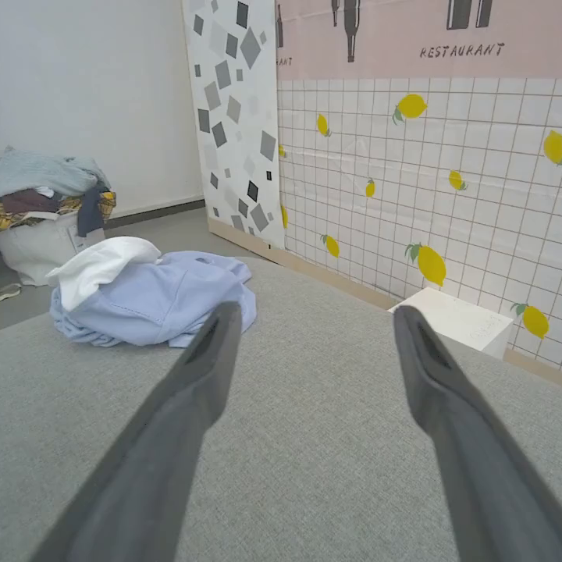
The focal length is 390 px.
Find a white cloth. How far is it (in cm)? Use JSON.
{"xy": [94, 268], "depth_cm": 37.5}
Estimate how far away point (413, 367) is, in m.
0.090
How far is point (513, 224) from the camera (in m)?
0.787
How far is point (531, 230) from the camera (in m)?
0.764
